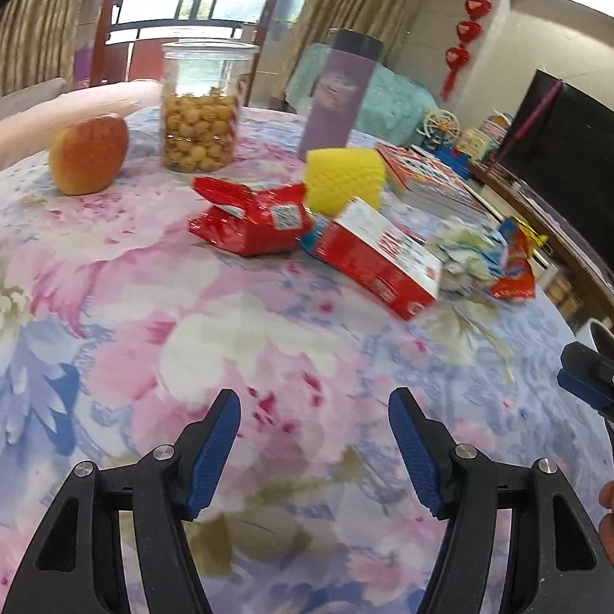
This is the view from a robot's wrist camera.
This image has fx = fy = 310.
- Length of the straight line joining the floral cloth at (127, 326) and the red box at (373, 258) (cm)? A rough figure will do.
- 17 cm
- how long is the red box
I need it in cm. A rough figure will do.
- 9 cm
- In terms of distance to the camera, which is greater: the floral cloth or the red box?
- The red box
